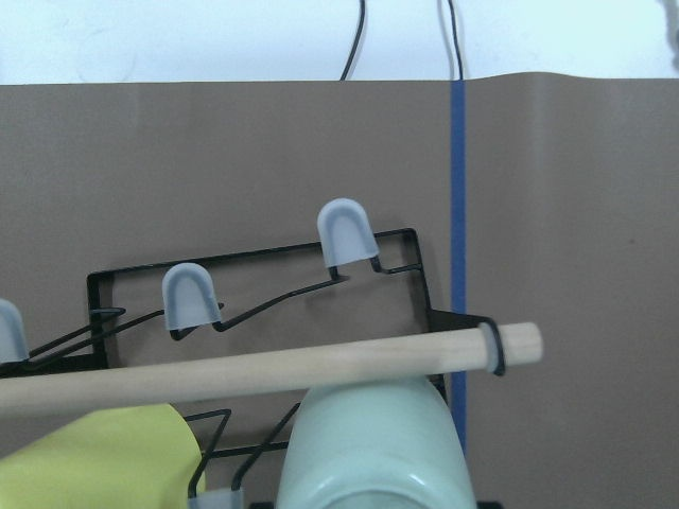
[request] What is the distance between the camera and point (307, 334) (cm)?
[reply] 33.9 centimetres.
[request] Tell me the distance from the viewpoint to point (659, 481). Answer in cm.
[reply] 32.5 centimetres.
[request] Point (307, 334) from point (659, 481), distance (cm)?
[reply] 25.4 centimetres.
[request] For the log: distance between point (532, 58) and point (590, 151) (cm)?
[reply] 9.4 centimetres.
